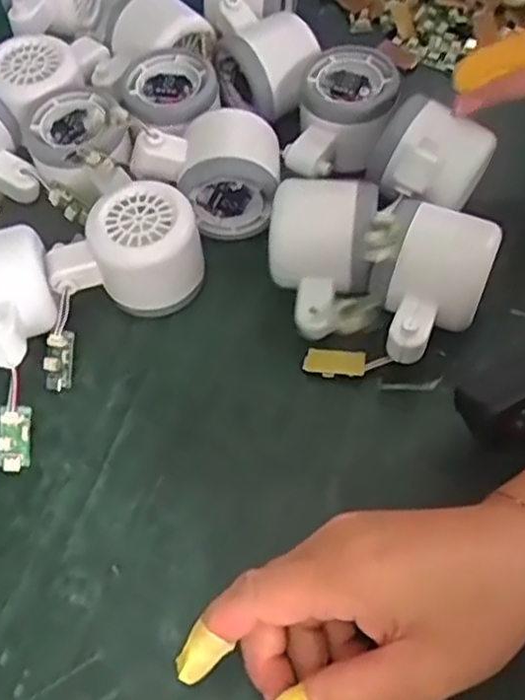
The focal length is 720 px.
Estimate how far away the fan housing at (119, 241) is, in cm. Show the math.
Endpoints: (45, 255), (203, 255)
Physical span: about 8.8 cm
Apparent span = 203 - 45 = 158 px
Depth = focal length * physical span / apparent span = 720 * 8.8 / 158 = 40.1 cm
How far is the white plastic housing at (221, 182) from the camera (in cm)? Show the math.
Endpoints: (227, 108), (227, 241)
Physical span: about 7.7 cm
Apparent span = 241 - 108 = 133 px
Depth = focal length * physical span / apparent span = 720 * 7.7 / 133 = 41.7 cm
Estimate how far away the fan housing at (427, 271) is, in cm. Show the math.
Endpoints: (446, 208), (401, 364)
Physical span: about 8.4 cm
Apparent span = sqrt((446 - 401)^2 + (364 - 208)^2) = 162 px
Depth = focal length * physical span / apparent span = 720 * 8.4 / 162 = 37.3 cm
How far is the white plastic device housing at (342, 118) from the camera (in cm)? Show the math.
Endpoints: (358, 45), (325, 176)
Physical span: about 8.2 cm
Apparent span = sqrt((358 - 325)^2 + (176 - 45)^2) = 135 px
Depth = focal length * physical span / apparent span = 720 * 8.2 / 135 = 43.7 cm
